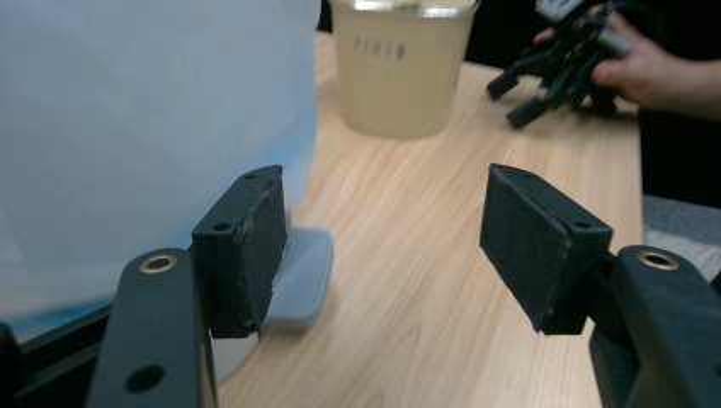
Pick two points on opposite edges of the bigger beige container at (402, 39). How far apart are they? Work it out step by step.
True size ≈ 12.2 cm
Edge pixels: (337, 68), (458, 68)
Size in pixels = 458 - 337 = 121 px
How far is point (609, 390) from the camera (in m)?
0.065
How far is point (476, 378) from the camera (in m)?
0.208
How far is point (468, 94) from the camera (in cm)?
51.3
